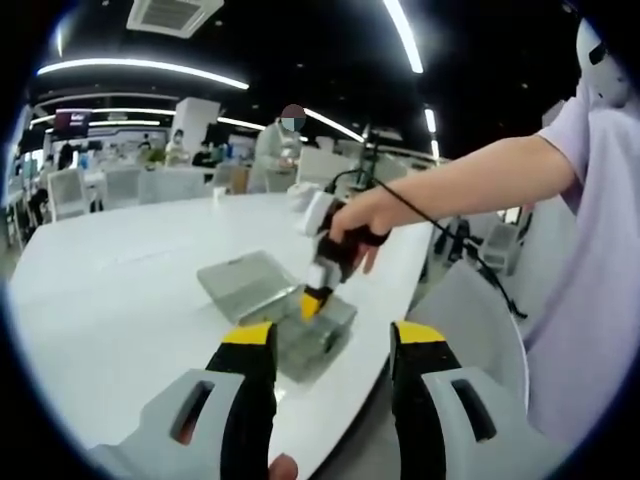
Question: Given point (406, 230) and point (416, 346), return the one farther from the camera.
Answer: point (406, 230)

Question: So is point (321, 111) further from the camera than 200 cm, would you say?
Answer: yes

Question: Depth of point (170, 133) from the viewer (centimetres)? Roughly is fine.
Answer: ~414 cm

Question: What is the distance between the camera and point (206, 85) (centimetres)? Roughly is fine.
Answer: ~352 cm

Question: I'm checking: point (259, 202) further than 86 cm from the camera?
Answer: yes

